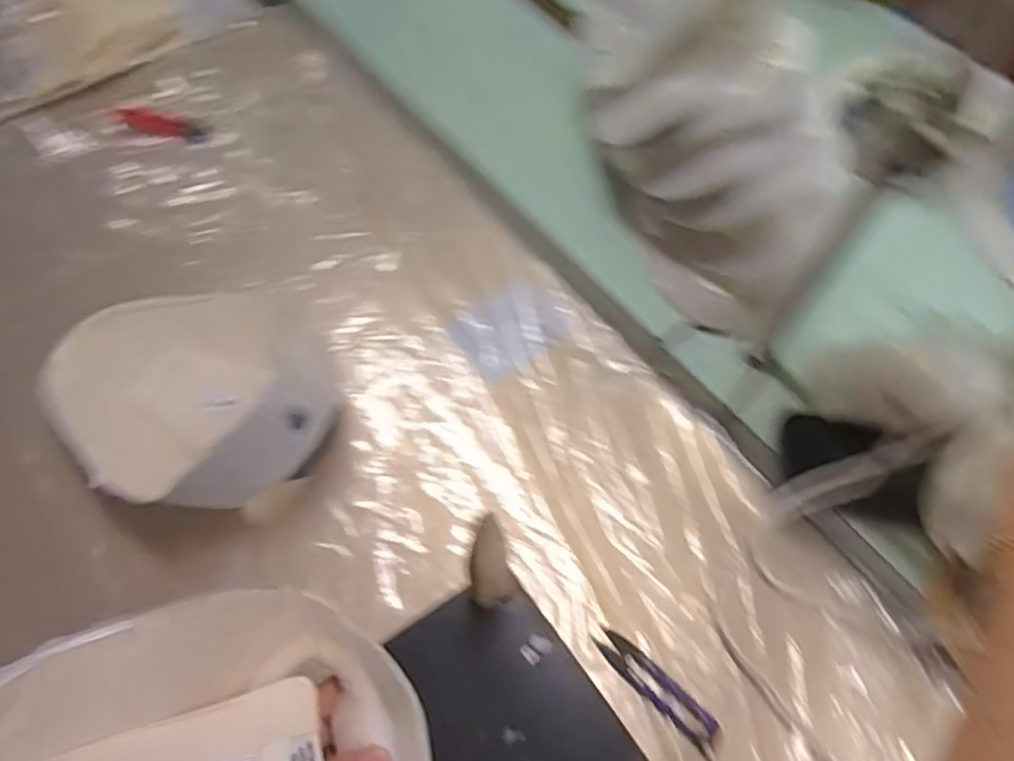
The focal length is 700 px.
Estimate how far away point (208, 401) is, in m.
0.498
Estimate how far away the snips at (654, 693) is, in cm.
49.0
